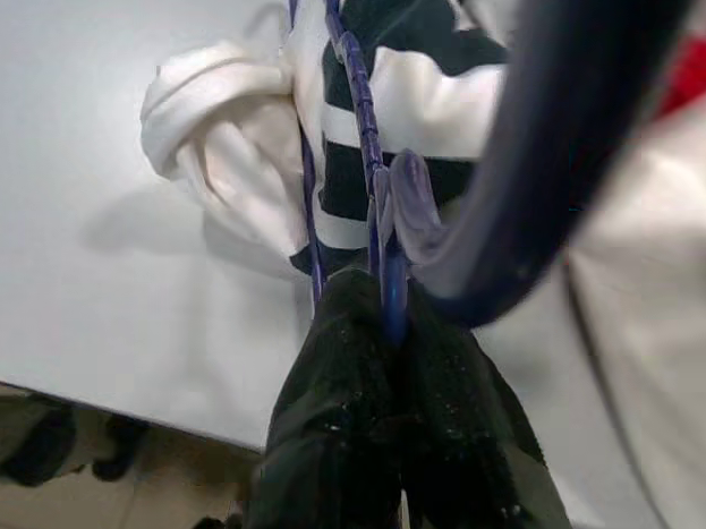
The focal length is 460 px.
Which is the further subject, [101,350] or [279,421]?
[101,350]

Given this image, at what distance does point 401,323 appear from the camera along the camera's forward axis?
7.5 cm

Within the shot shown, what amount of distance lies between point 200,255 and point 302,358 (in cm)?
14.8

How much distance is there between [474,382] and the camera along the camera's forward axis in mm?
64

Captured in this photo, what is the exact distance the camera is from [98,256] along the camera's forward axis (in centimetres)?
20.3

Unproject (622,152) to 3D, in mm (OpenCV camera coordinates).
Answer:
(36, -15, 61)

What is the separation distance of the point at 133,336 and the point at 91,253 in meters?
0.044

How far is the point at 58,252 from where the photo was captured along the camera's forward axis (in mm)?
203

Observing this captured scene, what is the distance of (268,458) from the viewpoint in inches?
2.36

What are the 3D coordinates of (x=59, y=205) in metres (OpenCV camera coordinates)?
(-0.134, -0.027, 0.207)

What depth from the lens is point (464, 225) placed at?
0.068 m

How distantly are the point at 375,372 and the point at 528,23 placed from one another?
51mm

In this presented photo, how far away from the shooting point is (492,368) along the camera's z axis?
7.0 centimetres

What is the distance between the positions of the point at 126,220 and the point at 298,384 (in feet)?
0.574

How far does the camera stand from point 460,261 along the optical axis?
2.68 inches

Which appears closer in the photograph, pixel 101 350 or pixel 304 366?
pixel 304 366

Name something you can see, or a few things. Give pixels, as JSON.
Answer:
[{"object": "hanger", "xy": [415, 211]}]

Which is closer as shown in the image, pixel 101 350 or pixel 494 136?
pixel 494 136
